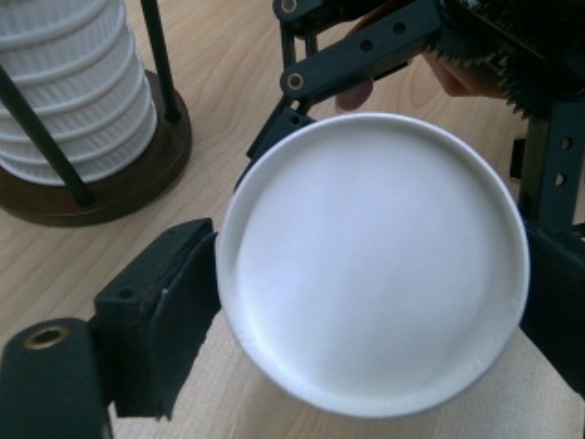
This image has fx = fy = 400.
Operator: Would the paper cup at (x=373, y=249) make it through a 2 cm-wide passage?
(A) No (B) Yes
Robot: (A)
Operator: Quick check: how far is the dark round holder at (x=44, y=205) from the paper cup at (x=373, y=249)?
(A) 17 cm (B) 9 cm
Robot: (A)
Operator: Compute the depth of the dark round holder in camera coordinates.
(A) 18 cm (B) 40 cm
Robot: (A)
